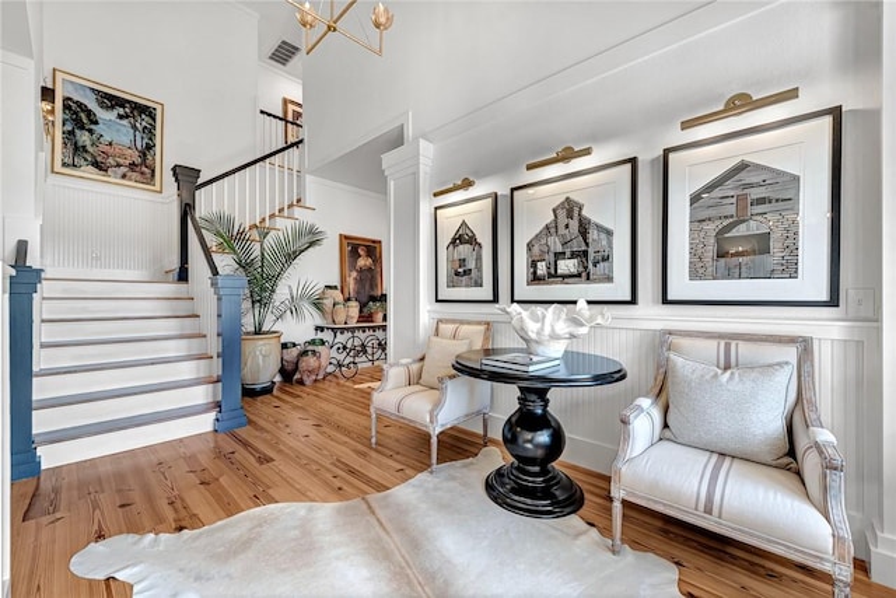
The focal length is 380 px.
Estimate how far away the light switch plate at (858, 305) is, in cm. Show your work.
Endpoints: (860, 287), (860, 318)
True size ≈ 13.3 cm
Size in pixels = 318 - 287 = 31 px
Distance = focal length · true size / size in pixels = 380 · 13.3 / 31 = 163.0 cm
